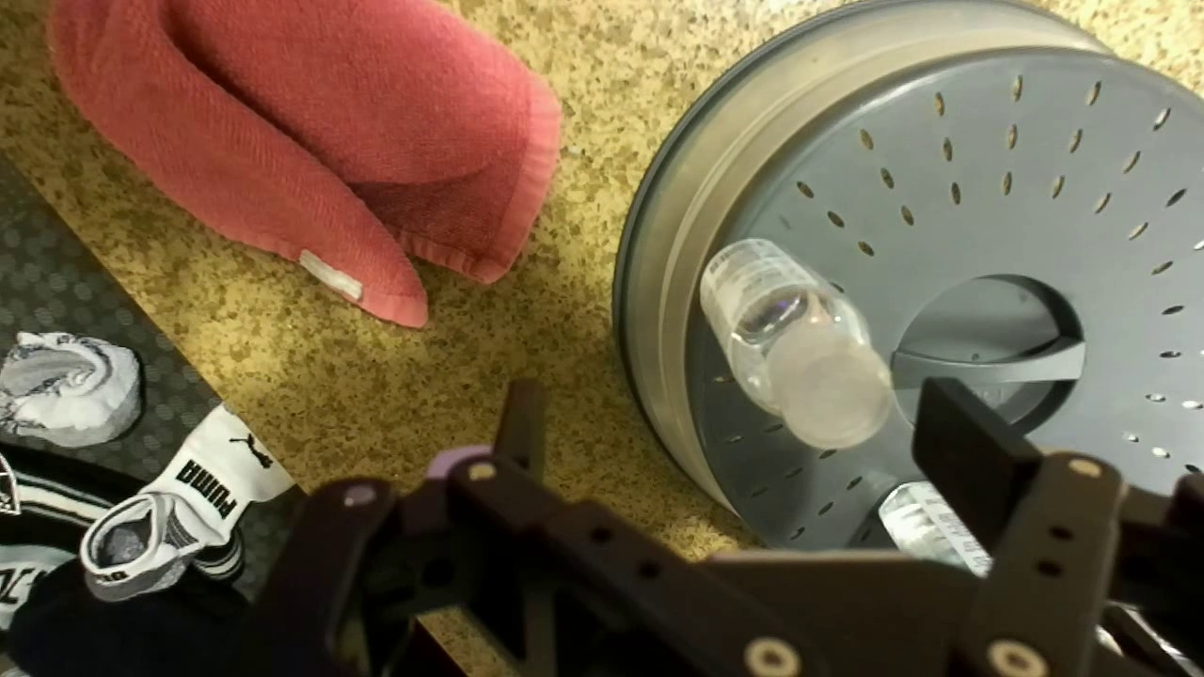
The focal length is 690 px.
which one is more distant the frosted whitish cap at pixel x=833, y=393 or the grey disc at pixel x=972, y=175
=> The grey disc
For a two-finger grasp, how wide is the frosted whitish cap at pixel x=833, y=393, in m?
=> 0.028 metres
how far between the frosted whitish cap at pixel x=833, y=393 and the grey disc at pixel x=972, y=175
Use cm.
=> 12.3 centimetres
